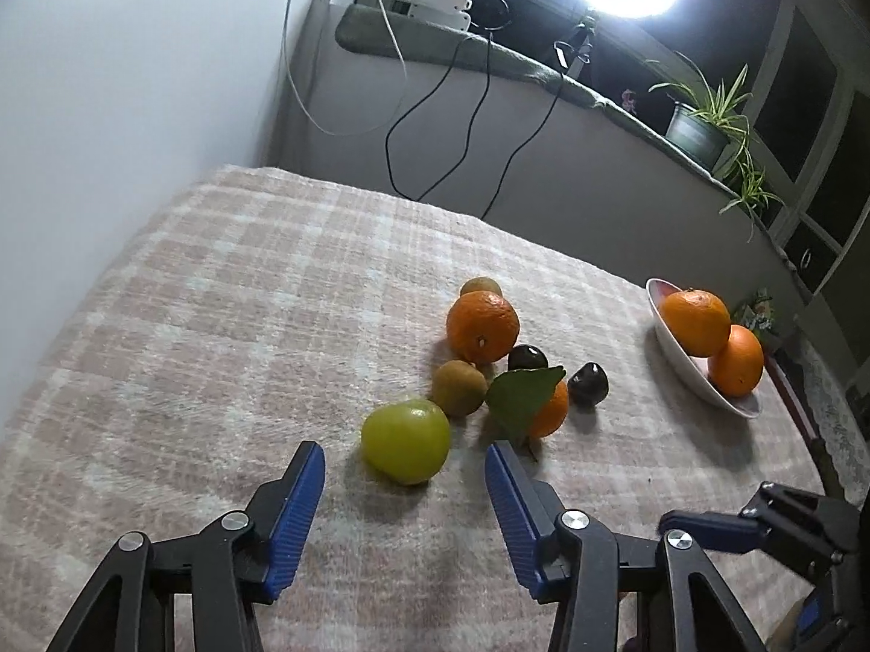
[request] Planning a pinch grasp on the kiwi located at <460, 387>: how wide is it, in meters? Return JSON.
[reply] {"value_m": 0.025}
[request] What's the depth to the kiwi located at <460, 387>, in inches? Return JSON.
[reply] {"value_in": 6.5}
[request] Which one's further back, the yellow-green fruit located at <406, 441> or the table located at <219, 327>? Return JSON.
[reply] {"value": "table"}
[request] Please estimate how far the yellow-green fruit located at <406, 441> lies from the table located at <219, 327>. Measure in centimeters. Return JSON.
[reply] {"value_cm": 10.7}
